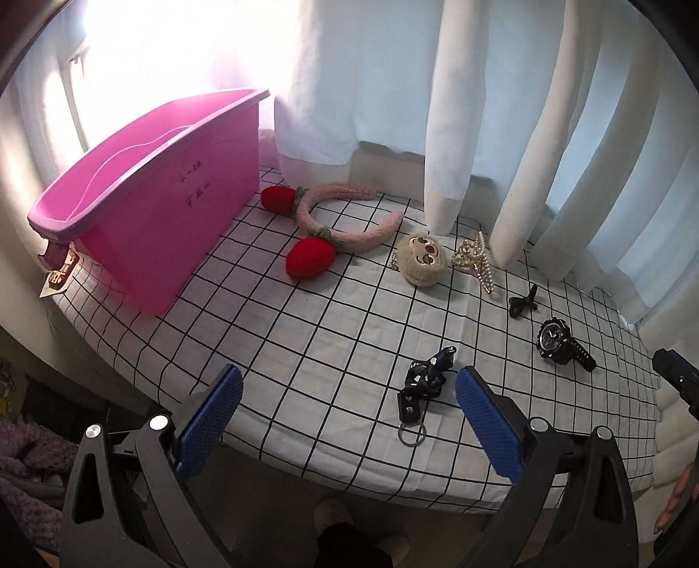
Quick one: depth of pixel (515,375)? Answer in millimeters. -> Roughly 280 mm
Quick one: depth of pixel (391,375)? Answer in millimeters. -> Roughly 275 mm
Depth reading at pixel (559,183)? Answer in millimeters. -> Roughly 335 mm
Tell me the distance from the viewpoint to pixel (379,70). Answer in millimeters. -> Roughly 305 mm
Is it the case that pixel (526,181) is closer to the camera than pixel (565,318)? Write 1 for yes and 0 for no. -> 1
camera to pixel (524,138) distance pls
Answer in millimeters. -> Roughly 299 mm
